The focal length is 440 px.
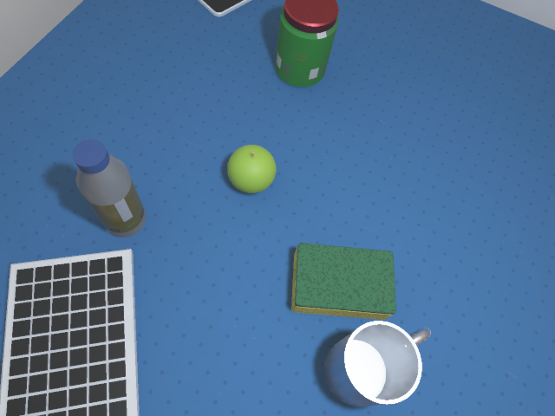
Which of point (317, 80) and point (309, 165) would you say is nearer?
point (309, 165)

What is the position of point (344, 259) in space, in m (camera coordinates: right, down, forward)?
(0.077, 0.059, 0.499)

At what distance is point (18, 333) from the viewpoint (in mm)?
452

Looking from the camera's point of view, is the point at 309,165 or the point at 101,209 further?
the point at 309,165

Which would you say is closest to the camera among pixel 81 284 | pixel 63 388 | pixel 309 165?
pixel 63 388

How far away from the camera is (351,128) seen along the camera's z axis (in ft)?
2.052

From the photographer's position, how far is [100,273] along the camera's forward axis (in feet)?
1.606

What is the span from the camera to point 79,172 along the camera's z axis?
0.421 metres

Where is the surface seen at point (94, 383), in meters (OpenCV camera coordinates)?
(-0.185, 0.177, 0.441)

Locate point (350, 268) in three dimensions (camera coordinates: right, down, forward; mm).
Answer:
(83, 68, 495)

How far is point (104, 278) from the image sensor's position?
19.08 inches

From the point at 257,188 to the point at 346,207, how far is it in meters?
0.123

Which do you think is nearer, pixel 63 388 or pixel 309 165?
pixel 63 388

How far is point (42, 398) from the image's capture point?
1.407ft

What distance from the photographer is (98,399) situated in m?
0.433

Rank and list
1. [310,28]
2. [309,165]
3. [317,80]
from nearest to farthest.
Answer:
[310,28]
[309,165]
[317,80]

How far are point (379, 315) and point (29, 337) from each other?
1.226ft

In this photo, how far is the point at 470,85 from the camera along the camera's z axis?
0.683 meters

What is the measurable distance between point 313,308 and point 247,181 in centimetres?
16.7

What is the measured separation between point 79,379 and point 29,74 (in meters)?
0.428

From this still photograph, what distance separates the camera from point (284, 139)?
23.88 inches

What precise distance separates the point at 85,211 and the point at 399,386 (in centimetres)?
40.6

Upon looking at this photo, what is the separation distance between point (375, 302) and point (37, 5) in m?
0.733
